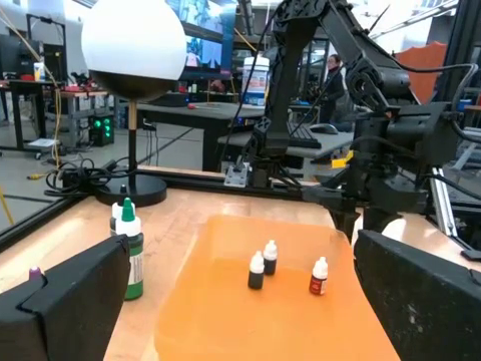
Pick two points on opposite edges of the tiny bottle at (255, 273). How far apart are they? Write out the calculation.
Actual size ≈ 4.8 cm
Endpoints: (254, 289), (258, 251)
Size in the image = √((258 − 254)² + (289 − 251)²) = 38 px
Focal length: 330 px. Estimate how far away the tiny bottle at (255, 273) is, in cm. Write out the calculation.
Depth = focal length × actual size ÷ size in the image = 330 × 4.8 ÷ 38 = 41.7 cm
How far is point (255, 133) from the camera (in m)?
0.741
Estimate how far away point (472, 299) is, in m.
0.063
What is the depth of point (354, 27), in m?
0.495
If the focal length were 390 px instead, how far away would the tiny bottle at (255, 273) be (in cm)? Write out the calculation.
Depth = focal length × actual size ÷ size in the image = 390 × 4.8 ÷ 38 = 49.3 cm
